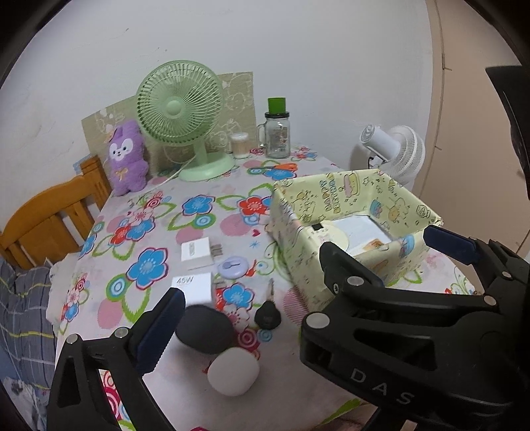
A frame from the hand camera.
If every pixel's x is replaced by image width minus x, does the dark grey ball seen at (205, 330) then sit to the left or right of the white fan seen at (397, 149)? right
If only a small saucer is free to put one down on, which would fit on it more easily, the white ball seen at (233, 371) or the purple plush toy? the white ball
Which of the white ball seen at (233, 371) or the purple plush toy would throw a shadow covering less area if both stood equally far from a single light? the white ball
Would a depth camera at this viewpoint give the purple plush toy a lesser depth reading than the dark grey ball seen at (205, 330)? no
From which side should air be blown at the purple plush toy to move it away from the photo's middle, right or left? right
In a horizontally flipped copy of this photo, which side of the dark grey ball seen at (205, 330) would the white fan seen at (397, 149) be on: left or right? left
